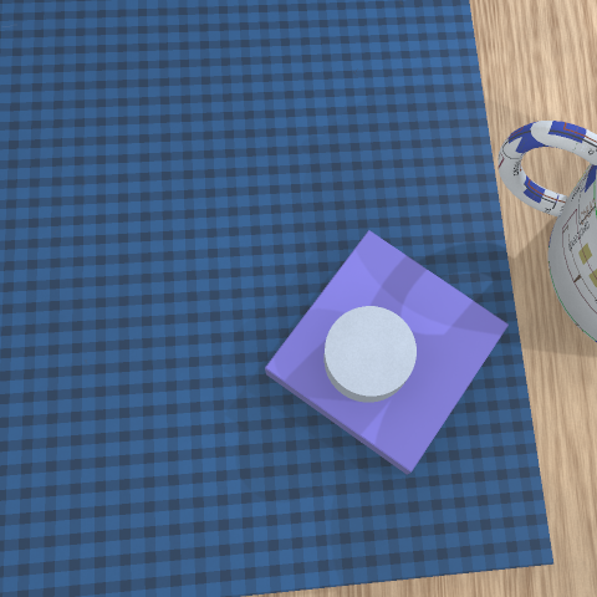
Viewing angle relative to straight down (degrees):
16
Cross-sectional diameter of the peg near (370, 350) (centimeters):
4
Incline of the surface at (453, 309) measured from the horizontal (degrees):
0
